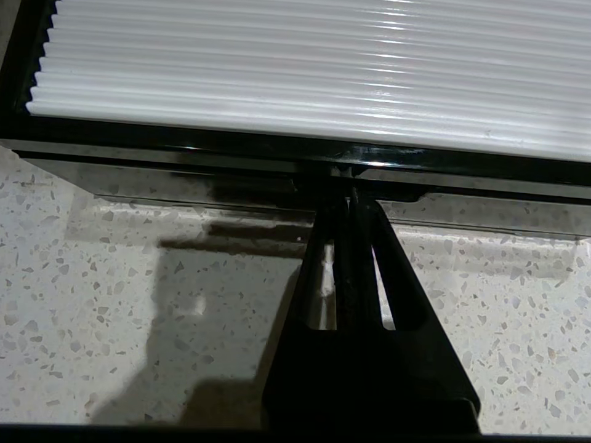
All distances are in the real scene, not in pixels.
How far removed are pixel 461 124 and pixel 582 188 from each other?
41 mm

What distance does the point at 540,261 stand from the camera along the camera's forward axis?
0.176m

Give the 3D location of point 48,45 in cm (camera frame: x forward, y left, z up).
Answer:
(12.7, 7.5, 5.4)

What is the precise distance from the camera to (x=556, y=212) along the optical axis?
0.460 ft

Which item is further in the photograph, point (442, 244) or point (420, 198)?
point (442, 244)

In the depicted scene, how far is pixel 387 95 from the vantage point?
121 mm

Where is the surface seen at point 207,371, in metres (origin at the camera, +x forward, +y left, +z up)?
(0.168, 0.036, -0.062)

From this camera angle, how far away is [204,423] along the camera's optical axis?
16.2 centimetres

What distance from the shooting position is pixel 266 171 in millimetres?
126

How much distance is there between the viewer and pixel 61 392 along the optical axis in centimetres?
16.8

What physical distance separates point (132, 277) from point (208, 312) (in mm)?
37

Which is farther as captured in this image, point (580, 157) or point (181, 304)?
point (181, 304)

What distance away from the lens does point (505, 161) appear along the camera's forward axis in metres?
0.116

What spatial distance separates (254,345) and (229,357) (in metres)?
0.011

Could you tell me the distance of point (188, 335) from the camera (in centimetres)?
17.2

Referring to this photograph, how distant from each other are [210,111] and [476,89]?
0.268 feet

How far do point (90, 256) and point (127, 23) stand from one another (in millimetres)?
101

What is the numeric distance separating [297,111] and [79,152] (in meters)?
0.067

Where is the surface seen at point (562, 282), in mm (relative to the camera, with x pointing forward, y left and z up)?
(173, -120, -27)

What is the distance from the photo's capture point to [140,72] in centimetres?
12.4

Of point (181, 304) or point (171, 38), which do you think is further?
point (181, 304)
